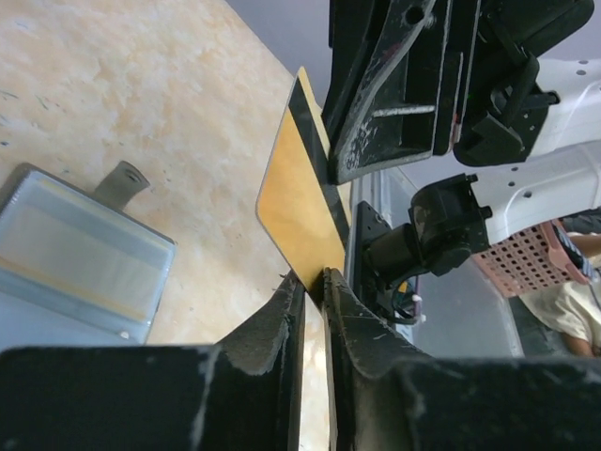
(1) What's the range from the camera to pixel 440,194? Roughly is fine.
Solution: 43 cm
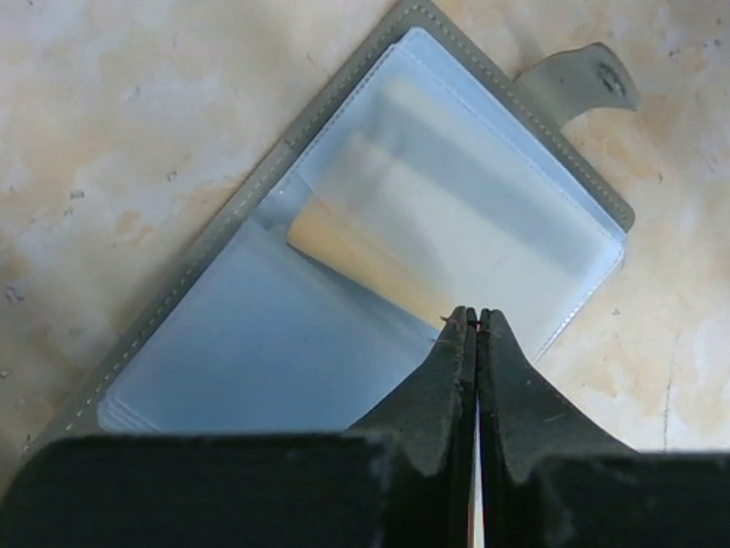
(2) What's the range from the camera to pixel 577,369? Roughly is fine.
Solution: 21 cm
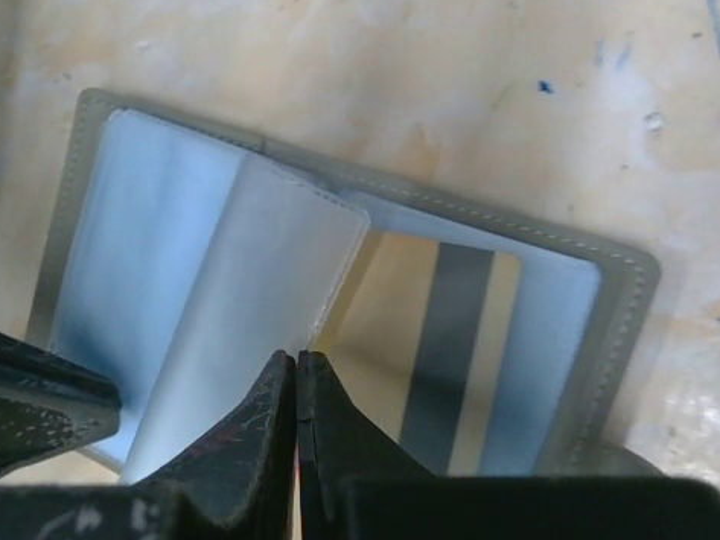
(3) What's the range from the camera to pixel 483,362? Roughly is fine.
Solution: 16 cm
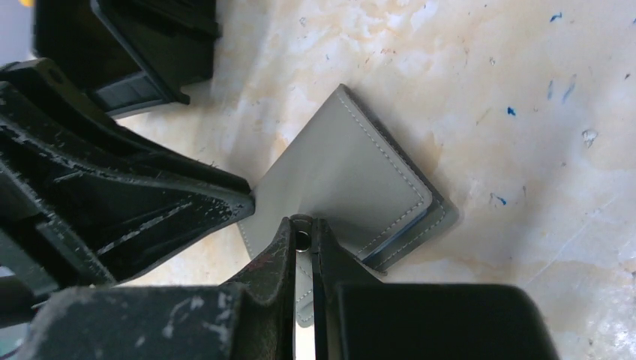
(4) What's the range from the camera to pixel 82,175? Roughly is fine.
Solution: 14 cm
